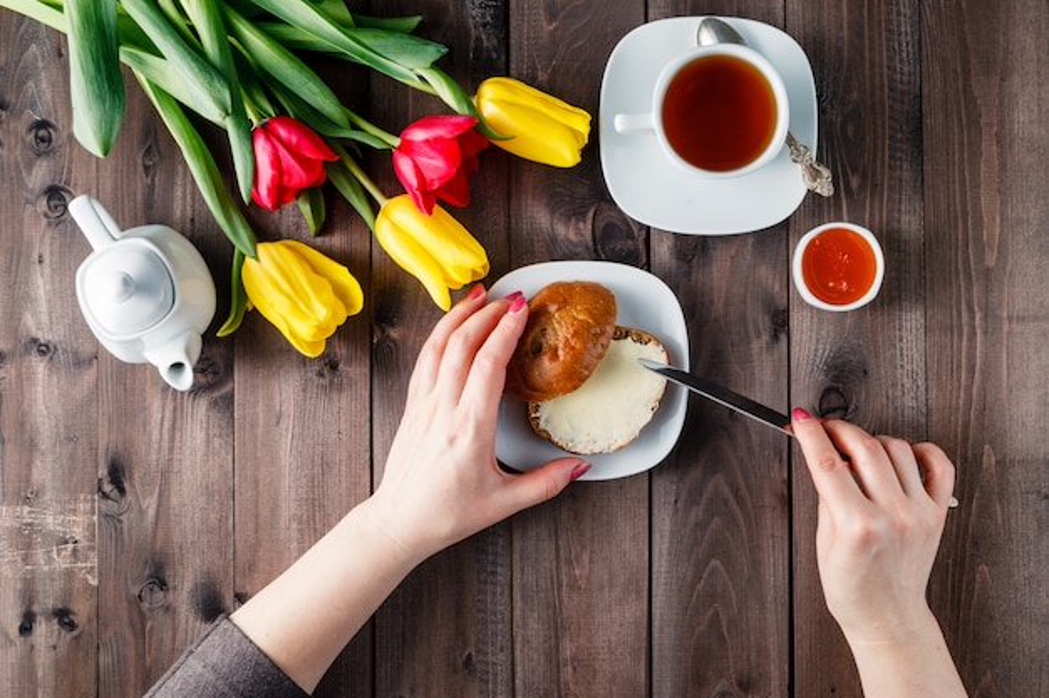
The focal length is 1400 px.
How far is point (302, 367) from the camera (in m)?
1.008
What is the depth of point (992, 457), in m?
0.998
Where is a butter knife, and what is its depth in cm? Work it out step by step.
Location: (721, 395)
Edges: (639, 359), (793, 434)
Apparent size = sqrt((793 - 639)^2 + (434 - 359)^2) = 171 px
Physical size: about 11.6 cm
Depth = focal length * physical size / apparent size = 1400 * 11.6 / 171 = 95.0 cm
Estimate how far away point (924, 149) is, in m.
1.004
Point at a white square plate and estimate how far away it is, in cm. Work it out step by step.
Location: (634, 313)
Edges: (583, 477), (624, 265)
Apparent size = sqrt((624 - 583)^2 + (477 - 265)^2) = 216 px
Physical size: about 15.1 cm
Depth = focal length * physical size / apparent size = 1400 * 15.1 / 216 = 97.9 cm
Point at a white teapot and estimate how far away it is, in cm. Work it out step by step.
Location: (144, 293)
Edges: (84, 196), (191, 385)
Apparent size = sqrt((191 - 84)^2 + (385 - 196)^2) = 217 px
Physical size: about 14.6 cm
Depth = focal length * physical size / apparent size = 1400 * 14.6 / 217 = 94.2 cm
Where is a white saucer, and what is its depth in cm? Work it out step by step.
Location: (671, 181)
Edges: (619, 42), (771, 225)
Apparent size = sqrt((771 - 619)^2 + (225 - 42)^2) = 238 px
Physical size: about 16.6 cm
Depth = focal length * physical size / apparent size = 1400 * 16.6 / 238 = 97.6 cm
